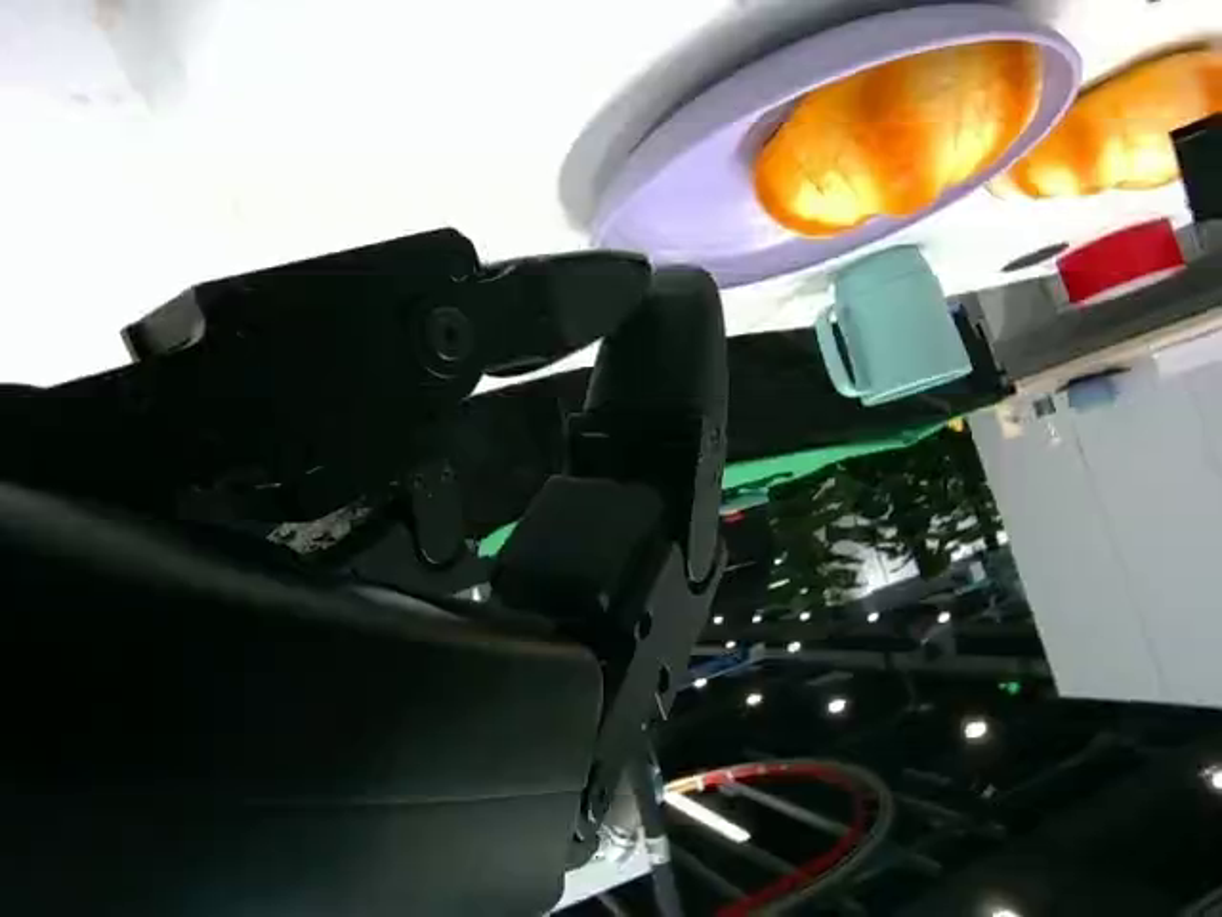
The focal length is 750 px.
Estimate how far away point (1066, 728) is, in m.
3.815
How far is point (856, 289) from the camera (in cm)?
50.9
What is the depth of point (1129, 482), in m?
2.244
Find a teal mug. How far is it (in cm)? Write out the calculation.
Pixel: (905, 348)
Edges: (822, 351), (945, 305)
Size in pixels = √((945 - 822)² + (351 - 305)²) = 131 px
Real size ≈ 8.7 cm
Distance = focal length · real size / size in pixels = 750 · 8.7 / 131 = 49.8 cm
